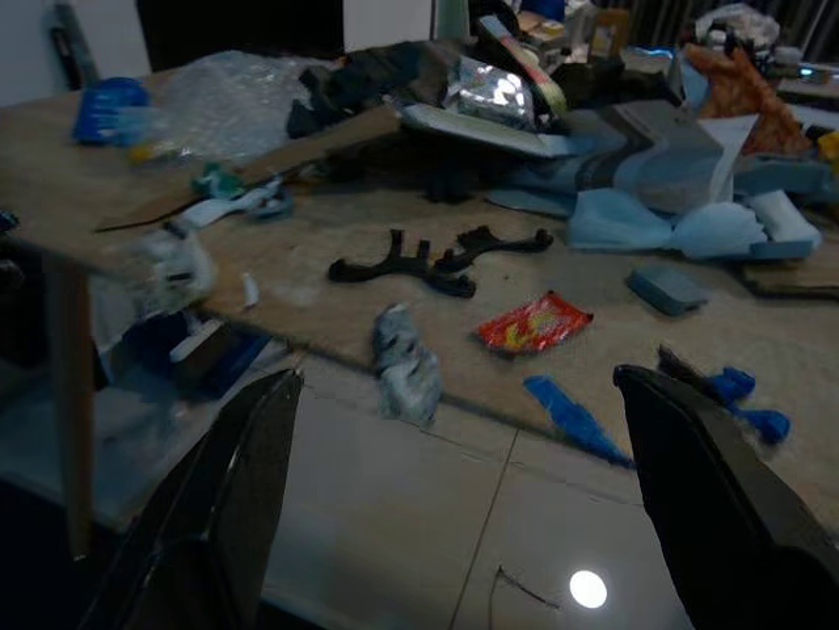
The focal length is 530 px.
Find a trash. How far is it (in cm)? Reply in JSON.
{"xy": [572, 419], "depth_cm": 26.2}
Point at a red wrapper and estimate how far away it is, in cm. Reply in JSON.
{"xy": [543, 322], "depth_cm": 32.2}
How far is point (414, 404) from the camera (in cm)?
25.4
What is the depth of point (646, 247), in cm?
40.6
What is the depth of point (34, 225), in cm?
38.0
